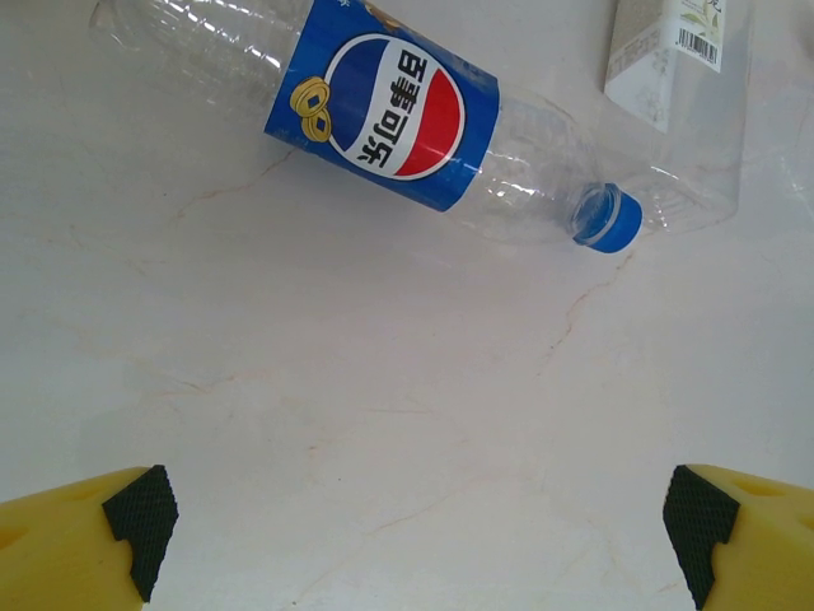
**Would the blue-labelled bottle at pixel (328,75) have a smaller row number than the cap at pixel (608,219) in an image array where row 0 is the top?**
yes

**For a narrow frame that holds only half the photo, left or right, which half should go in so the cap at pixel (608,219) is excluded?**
left

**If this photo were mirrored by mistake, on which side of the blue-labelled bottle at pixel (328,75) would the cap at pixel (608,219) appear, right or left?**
left

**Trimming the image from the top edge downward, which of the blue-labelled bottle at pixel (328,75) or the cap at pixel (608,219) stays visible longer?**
the cap

